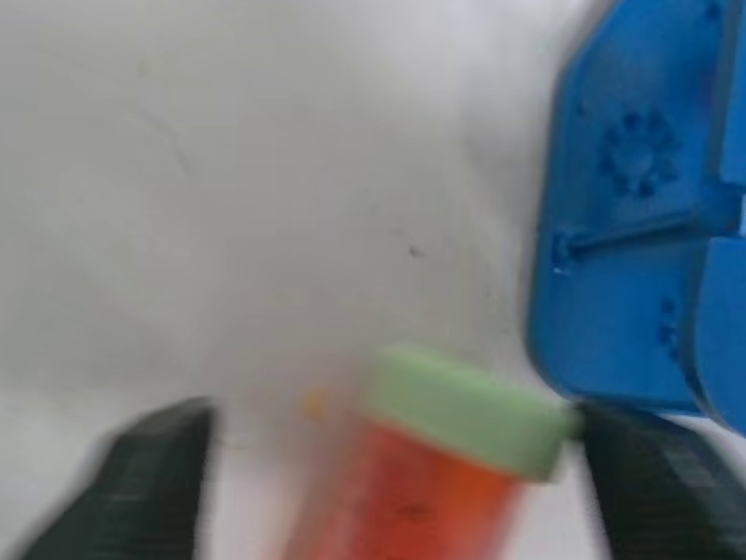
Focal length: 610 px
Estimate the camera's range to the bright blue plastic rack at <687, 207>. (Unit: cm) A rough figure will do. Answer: 9
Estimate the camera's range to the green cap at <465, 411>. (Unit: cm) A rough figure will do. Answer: 10
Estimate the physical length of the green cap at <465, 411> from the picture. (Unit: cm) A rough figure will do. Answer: 4
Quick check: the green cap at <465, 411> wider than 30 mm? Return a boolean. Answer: False
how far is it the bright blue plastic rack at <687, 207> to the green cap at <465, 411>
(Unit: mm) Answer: 45
